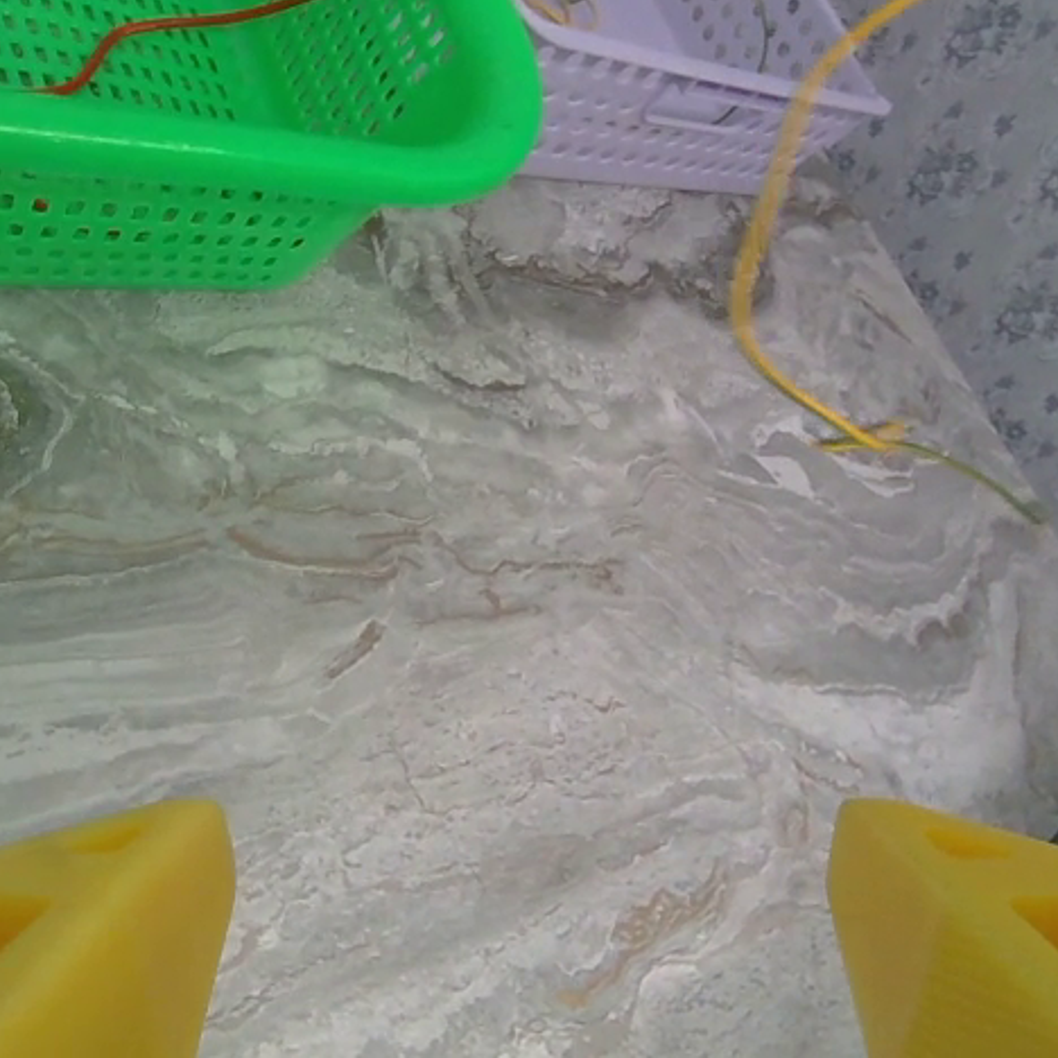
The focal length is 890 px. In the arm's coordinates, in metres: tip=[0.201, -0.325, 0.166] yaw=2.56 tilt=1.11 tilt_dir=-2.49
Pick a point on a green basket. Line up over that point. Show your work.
Green basket: at (222, 154)
Where the gripper would land: (173, 964)
Error right in the picture ≈ -0.043 m, ignoring height (the point only appears right of the landing spot because of the viewpoint)
Error up in the picture ≈ 0.138 m
Picture right, in the arm's axes = (cos(yaw), sin(yaw)) = (cos(2.56), sin(2.56)) = (-0.836, 0.549)
Picture up, in the arm's axes = (-sin(yaw), cos(yaw)) = (-0.549, -0.836)
Move = error right × picture right + error up × picture up = -0.043 × (-0.836, 0.549) + 0.138 × (-0.549, -0.836) = (-0.040, -0.139) m
Target = tip + move = (0.201, -0.325) + (-0.040, -0.139) = (0.161, -0.464) m
Distance to move = √((-0.040)² + (-0.139)²) = 0.145 m
Lined up before the move (within 0.02 m)? 0.145 ≥ 0.02, so no
